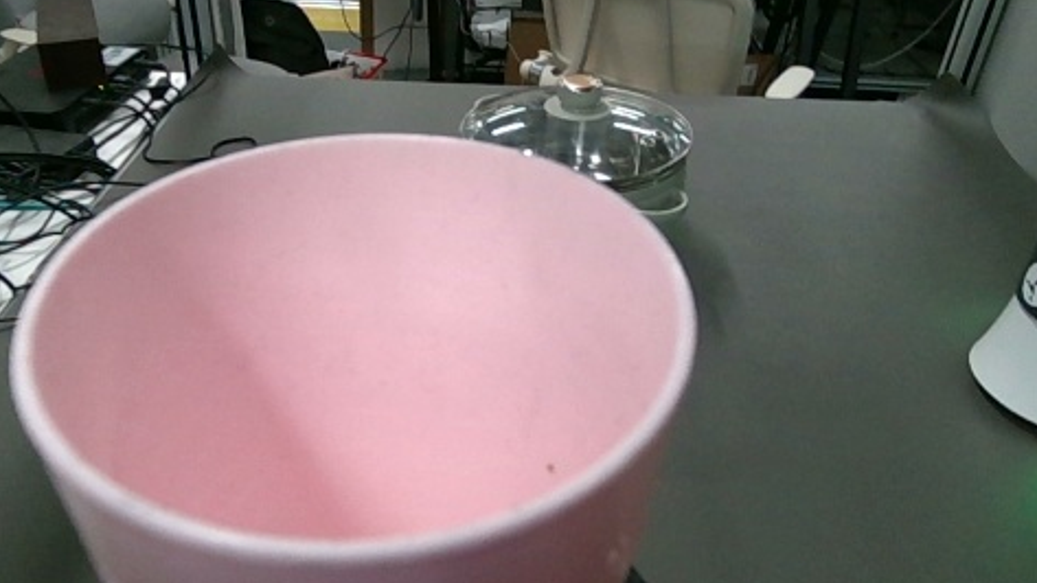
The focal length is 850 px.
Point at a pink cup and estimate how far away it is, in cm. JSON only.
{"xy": [347, 386], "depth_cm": 14.9}
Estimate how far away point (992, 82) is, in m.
1.215
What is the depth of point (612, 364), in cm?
12.3
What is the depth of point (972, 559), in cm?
61.5
